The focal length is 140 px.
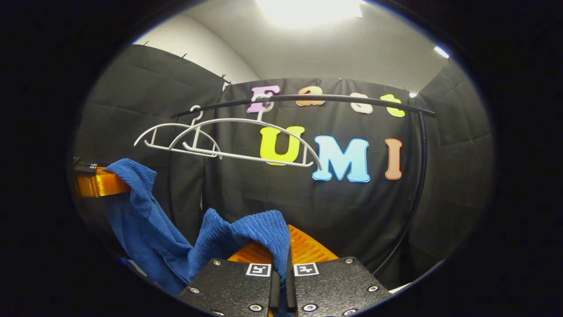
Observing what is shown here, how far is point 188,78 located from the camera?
787mm

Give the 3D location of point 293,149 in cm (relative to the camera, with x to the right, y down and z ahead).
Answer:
(7.5, -9.6, 93.3)

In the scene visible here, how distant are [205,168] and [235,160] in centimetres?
30.5

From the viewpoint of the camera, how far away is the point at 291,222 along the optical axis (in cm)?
78.4

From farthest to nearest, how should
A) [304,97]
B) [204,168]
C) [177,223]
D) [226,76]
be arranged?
[226,76] → [204,168] → [177,223] → [304,97]

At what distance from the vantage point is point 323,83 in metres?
0.976

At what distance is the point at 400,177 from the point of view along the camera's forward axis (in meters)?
0.685

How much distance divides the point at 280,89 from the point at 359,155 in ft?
2.759

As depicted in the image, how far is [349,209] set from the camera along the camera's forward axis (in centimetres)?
72.6

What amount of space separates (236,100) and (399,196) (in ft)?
3.569

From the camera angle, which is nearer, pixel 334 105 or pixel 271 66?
pixel 334 105

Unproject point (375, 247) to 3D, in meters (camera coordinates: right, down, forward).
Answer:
(0.696, 0.724, 0.690)

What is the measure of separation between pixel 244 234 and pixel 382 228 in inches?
41.50

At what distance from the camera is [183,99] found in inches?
31.04

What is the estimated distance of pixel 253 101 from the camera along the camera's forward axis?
328mm

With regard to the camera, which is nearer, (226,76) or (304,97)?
(304,97)

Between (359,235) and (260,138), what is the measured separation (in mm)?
1040

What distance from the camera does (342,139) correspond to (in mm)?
816

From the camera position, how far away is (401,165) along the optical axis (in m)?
0.688

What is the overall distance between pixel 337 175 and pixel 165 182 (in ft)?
3.608

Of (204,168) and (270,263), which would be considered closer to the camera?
(270,263)

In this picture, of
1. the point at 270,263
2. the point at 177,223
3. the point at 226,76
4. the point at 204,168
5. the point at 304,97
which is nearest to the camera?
the point at 270,263

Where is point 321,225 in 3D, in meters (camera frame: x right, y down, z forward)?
(0.233, 0.433, 0.743)
